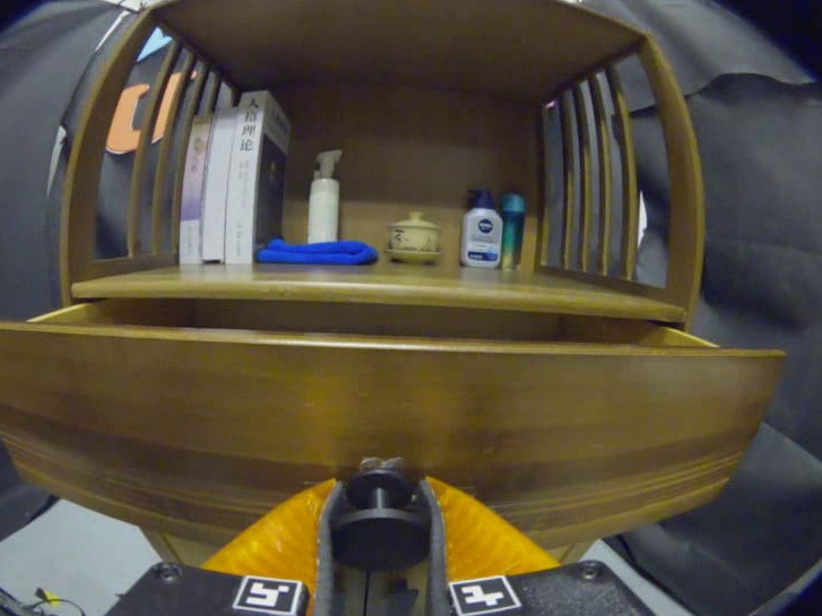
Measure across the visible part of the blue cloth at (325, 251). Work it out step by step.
True size: about 14.3 cm
Edges: (260, 250), (377, 253)
Size in pixels = sqrt((377 - 260)^2 + (253 - 250)^2) = 117 px
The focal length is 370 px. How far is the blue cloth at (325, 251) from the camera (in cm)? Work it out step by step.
Distance = focal length * true size / size in pixels = 370 * 14.3 / 117 = 45.2 cm
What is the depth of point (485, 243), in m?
0.525
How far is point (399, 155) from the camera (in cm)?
51.4
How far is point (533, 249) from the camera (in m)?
0.562
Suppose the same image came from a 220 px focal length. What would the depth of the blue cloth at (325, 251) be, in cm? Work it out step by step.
Distance = focal length * true size / size in pixels = 220 * 14.3 / 117 = 26.9 cm
